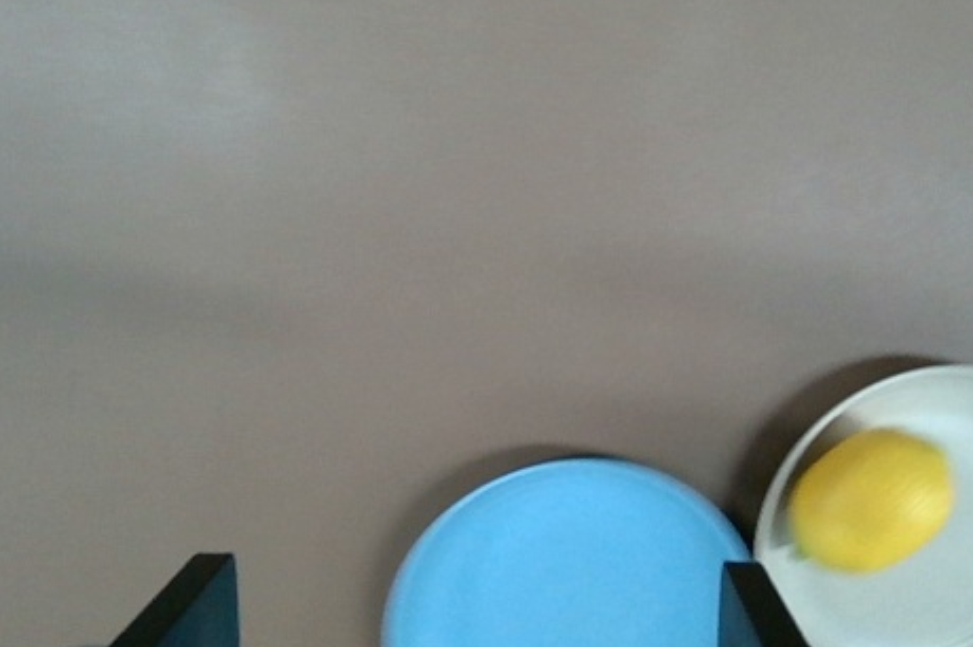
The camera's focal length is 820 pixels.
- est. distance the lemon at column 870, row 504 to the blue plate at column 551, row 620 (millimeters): 181
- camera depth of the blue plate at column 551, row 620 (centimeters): 44.9
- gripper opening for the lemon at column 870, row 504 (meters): 0.081
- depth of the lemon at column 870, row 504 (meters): 0.389
